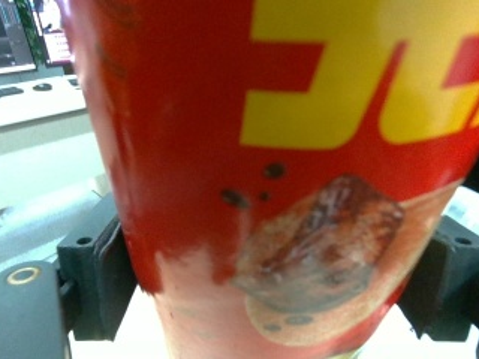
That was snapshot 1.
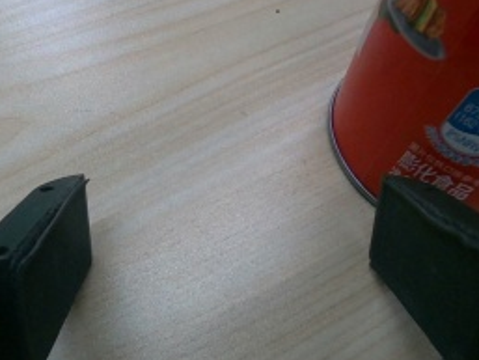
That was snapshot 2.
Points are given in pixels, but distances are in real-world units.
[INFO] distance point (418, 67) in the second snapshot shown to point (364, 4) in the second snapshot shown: 0.1 meters
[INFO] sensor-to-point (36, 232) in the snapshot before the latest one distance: 1.7 meters
